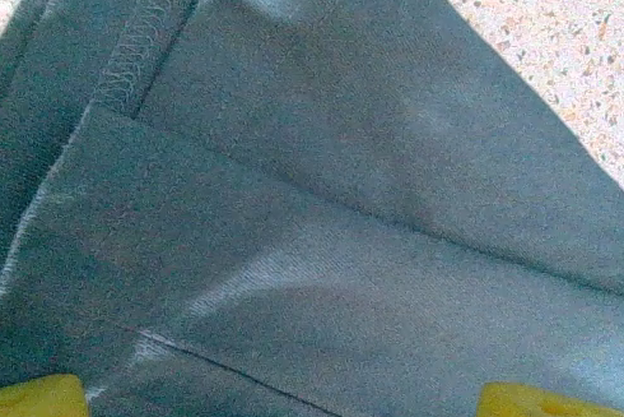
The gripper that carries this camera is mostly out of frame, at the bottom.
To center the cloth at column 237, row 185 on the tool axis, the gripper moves 10 mm left and 29 mm up.
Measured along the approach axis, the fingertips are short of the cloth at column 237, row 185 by 38 mm.
